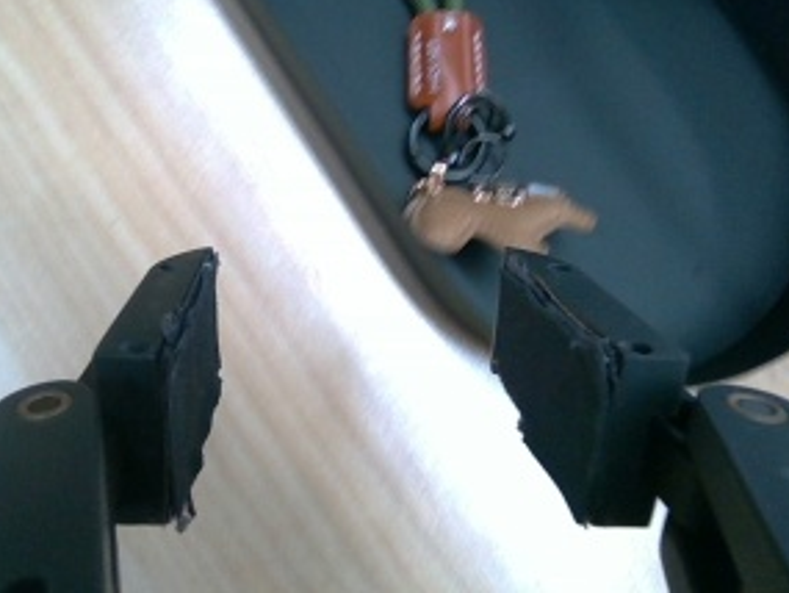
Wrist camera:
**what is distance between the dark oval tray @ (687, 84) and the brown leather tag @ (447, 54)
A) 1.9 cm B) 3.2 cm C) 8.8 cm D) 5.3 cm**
C

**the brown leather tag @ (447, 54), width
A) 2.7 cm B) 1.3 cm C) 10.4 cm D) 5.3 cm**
A

